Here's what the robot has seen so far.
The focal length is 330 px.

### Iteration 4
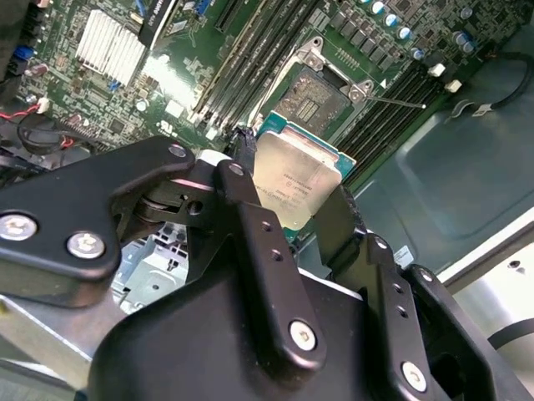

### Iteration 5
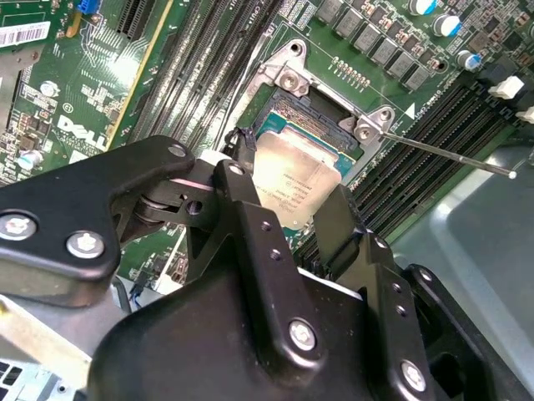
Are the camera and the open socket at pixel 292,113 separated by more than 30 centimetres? No.
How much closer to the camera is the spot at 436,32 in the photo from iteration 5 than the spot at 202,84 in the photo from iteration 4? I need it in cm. 13.6 centimetres.
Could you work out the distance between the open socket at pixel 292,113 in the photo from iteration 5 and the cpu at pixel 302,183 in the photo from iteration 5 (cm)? About 3.8 centimetres.
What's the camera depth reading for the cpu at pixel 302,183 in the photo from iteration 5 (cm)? About 15.5 centimetres.
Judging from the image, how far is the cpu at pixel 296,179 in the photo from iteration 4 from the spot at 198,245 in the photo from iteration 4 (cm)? About 6.2 centimetres.
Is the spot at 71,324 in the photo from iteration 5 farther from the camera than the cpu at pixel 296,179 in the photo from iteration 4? No.
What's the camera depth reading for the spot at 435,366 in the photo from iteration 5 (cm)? About 9.7 centimetres.
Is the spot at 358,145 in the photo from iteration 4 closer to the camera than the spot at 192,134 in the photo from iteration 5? No.
